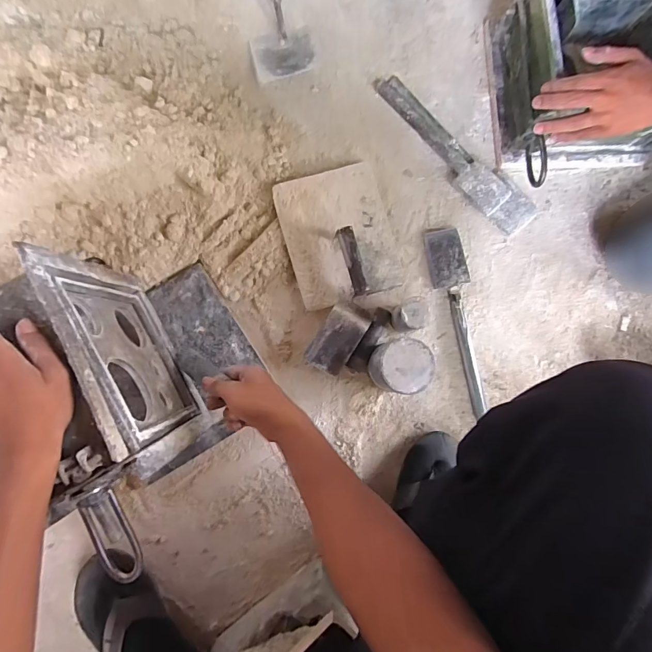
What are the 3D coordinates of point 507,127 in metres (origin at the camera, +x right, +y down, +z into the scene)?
(0.288, -0.316, 0.643)

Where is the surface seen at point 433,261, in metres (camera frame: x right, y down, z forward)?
(0.169, -0.102, 0.637)

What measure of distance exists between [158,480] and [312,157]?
1.836 feet

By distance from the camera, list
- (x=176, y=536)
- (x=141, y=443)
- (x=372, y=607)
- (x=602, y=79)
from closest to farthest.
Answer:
(x=372, y=607)
(x=141, y=443)
(x=602, y=79)
(x=176, y=536)

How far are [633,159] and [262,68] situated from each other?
611 mm

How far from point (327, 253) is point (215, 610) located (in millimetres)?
562

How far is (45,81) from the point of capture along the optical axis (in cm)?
61.0

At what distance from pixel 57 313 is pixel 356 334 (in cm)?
36.4

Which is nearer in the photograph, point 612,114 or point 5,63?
point 612,114

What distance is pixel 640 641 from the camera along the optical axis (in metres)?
0.23

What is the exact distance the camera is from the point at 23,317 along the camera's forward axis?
37.7 cm

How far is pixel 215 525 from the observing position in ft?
1.99

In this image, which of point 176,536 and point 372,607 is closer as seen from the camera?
point 372,607

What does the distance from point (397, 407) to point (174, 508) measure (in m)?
0.37

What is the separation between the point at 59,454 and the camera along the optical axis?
34.9cm

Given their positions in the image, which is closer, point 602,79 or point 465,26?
point 602,79

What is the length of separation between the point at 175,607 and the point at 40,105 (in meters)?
0.76

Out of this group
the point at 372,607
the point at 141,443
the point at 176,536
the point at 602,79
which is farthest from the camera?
the point at 176,536

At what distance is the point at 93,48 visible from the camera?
650 millimetres

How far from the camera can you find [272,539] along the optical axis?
0.61 meters

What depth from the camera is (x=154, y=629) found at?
0.55m

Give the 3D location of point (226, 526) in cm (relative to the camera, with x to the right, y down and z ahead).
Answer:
(-15.1, 30.3, 60.9)

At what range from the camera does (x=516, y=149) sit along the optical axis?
2.090 feet
